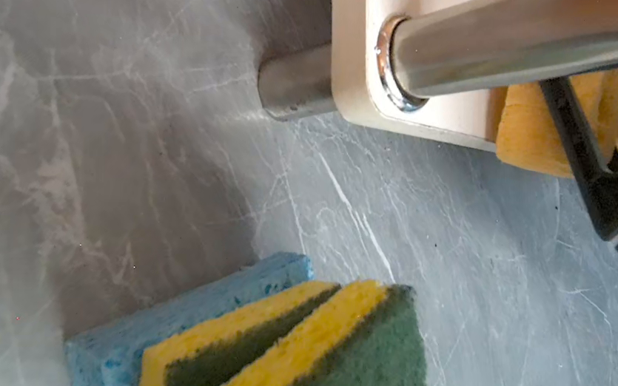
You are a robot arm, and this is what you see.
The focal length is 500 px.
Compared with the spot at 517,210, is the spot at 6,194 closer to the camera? Yes
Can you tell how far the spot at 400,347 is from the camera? 13.3 centimeters
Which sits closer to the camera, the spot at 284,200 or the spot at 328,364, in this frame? The spot at 328,364
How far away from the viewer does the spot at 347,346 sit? 12.3 centimeters
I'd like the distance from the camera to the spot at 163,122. 17.3 centimeters
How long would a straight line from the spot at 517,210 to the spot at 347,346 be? 29.7 centimeters
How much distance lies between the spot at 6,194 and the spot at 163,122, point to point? 5.2 centimeters
